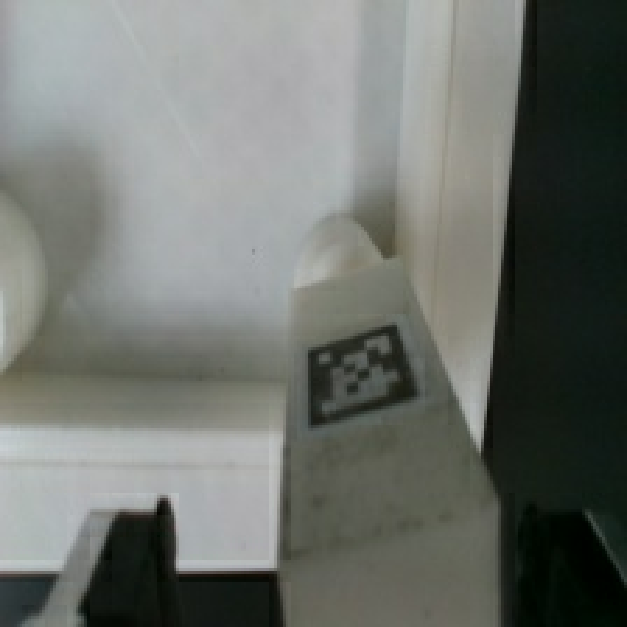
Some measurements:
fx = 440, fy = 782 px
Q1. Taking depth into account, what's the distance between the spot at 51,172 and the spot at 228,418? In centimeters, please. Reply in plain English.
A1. The distance separating the spot at 51,172 and the spot at 228,418 is roughly 7.4 cm.

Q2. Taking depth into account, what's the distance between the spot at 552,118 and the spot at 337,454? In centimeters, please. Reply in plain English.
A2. The distance separating the spot at 552,118 and the spot at 337,454 is roughly 13.0 cm.

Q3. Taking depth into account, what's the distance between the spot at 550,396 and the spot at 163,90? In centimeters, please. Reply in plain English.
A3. The distance separating the spot at 550,396 and the spot at 163,90 is roughly 15.9 cm.

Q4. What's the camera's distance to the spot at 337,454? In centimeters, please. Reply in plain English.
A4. In this image, the depth of the spot at 337,454 is roughly 7.5 cm.

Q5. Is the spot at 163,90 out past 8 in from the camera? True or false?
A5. False

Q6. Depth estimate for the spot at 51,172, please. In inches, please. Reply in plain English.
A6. Along the camera's viewing axis, the spot at 51,172 is 5.7 in out.

